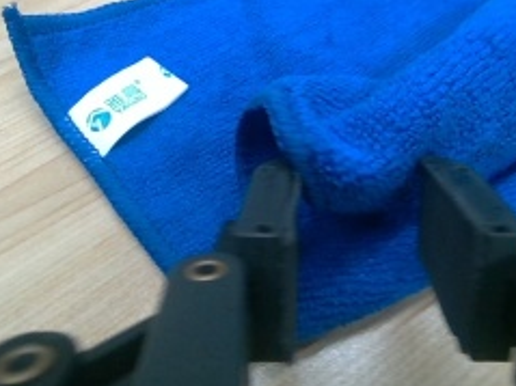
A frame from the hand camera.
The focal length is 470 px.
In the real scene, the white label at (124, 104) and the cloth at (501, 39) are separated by 0.12 m, point to point.
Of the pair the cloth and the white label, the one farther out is the white label.
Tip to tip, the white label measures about 0.03 m.
